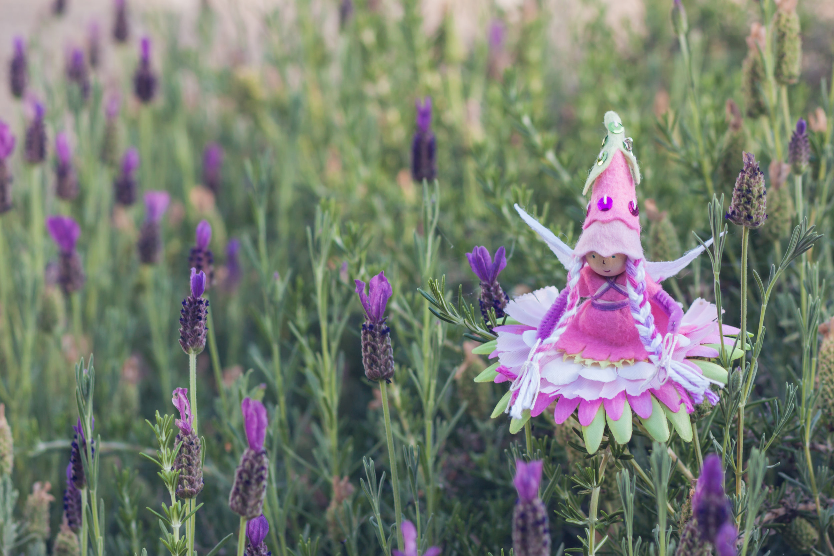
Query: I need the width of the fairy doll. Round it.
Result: 4 in
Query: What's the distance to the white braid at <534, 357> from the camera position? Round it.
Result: Maybe 16 in.
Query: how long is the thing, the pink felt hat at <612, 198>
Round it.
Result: Estimated 2 in.
